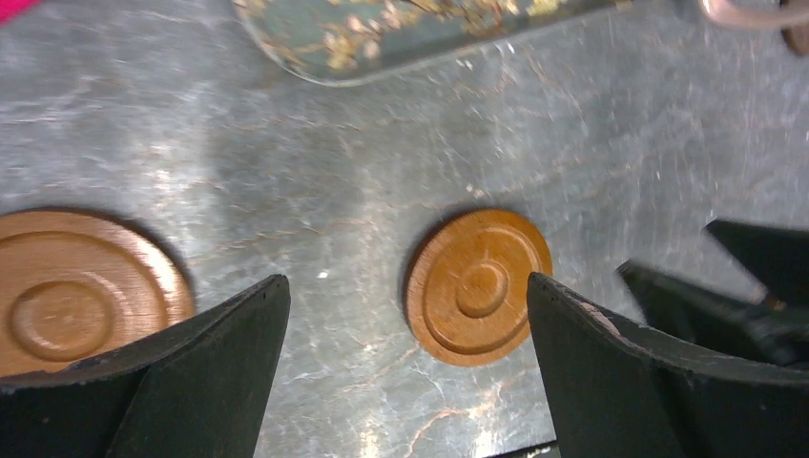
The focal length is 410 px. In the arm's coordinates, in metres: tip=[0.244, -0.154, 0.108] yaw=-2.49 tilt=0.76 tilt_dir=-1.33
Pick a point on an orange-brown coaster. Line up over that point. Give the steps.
Orange-brown coaster: pixel (479, 258)
Where the gripper would land: (345, 230)
Offset right in the image ≈ 0.087 m
Offset up in the image ≈ -0.023 m
Image right, in the arm's axes = (cos(yaw), sin(yaw)) = (cos(-2.49), sin(-2.49)) = (-0.795, -0.606)
Image up, in the arm's axes = (-sin(yaw), cos(yaw)) = (0.606, -0.795)
Move = offset right × image right + offset up × image up = 0.087 × (-0.795, -0.606) + (-0.023) × (0.606, -0.795) = (-0.083, -0.034) m
Goal = tip + move = (0.244, -0.154) + (-0.083, -0.034) = (0.161, -0.188) m
Distance to move = √((-0.083)² + (-0.034)²) = 0.090 m
Already lined up (within 0.02 m)? 0.090 ≥ 0.02, so no
